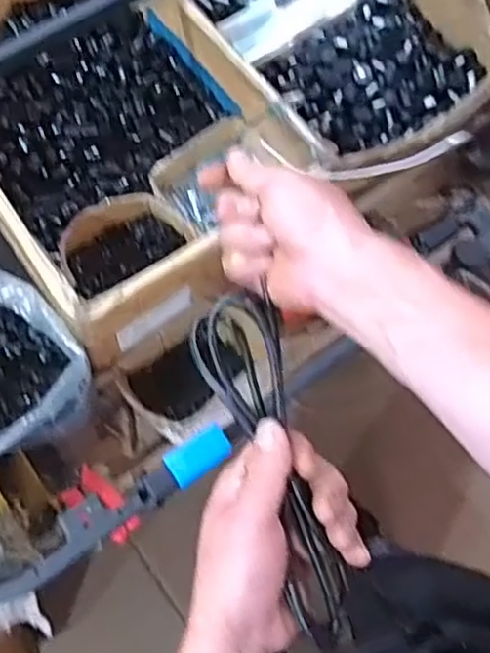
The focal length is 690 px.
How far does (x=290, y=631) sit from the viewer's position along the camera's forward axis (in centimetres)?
47.4

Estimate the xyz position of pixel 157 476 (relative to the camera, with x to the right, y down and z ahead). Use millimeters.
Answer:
(-73, 120, 579)

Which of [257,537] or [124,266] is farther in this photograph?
[124,266]

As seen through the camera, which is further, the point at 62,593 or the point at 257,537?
the point at 62,593

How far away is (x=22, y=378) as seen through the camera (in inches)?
29.01

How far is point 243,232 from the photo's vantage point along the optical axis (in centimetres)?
50.1

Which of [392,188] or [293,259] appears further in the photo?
[392,188]

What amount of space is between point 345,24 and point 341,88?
0.13m

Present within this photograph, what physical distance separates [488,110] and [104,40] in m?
0.57

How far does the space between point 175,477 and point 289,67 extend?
2.001 feet

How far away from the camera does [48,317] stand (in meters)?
0.70

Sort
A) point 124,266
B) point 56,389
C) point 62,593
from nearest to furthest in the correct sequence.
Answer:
point 56,389
point 124,266
point 62,593

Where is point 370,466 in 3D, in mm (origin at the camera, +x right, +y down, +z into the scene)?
(263, 292, 1582)

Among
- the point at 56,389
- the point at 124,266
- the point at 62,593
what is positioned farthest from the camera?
the point at 62,593

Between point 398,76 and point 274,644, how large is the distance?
74.8 centimetres

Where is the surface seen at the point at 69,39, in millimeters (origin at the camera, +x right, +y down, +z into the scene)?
(-249, -409, 924)

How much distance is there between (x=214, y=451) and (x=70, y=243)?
1.125 ft

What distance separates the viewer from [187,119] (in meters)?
0.91

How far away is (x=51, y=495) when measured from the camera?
81.4 centimetres

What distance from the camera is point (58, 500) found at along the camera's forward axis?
0.81 meters

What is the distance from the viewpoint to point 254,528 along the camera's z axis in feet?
1.51

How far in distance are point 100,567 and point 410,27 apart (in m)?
1.07

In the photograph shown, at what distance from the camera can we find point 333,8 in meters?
0.99
